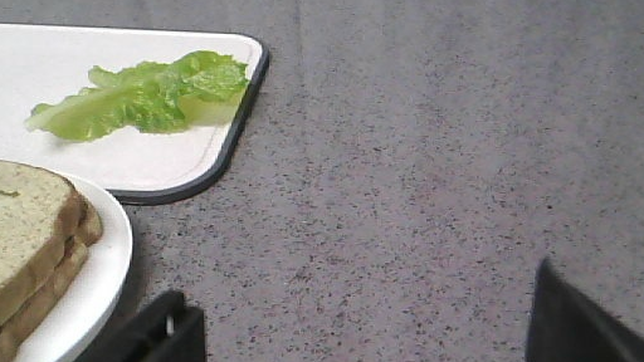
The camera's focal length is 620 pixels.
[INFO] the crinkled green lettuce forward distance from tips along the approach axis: 35.7 cm
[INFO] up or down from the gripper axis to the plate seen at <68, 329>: down
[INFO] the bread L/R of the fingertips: left
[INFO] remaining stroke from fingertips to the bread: 19.3 cm
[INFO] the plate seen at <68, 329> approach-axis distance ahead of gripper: 16.5 cm
